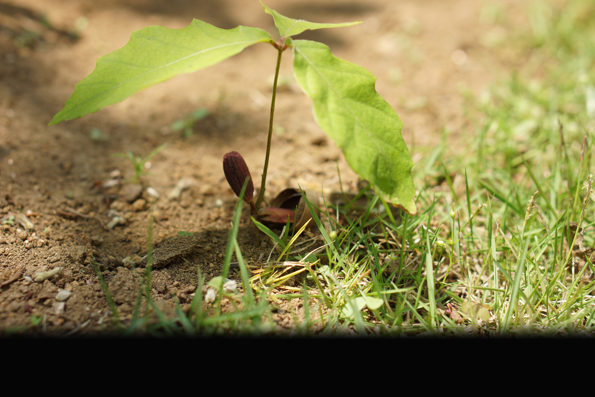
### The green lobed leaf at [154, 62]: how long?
around 0.060 m

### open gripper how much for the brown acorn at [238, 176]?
around 0.007 m

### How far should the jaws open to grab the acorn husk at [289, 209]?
around 0.014 m

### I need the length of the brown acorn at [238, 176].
around 0.020 m

